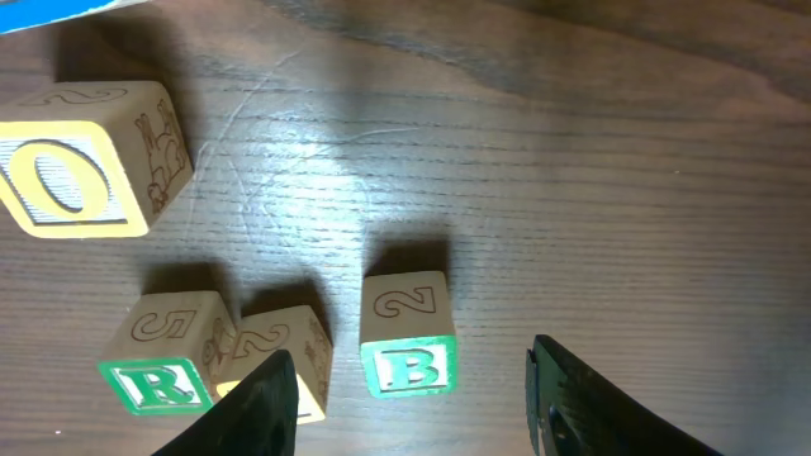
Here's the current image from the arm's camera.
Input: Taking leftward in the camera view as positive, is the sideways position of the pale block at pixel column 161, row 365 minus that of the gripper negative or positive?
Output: positive
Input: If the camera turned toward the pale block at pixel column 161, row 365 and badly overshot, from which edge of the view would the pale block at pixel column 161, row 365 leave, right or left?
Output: right
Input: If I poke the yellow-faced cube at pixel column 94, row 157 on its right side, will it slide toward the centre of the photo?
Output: no
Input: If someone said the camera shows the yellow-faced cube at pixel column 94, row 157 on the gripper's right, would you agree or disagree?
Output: disagree
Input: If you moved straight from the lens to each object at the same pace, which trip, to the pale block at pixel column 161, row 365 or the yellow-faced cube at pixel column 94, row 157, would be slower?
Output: the pale block
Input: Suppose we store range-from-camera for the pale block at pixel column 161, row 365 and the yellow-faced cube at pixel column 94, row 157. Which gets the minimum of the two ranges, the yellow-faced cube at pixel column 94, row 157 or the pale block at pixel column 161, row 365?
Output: the yellow-faced cube
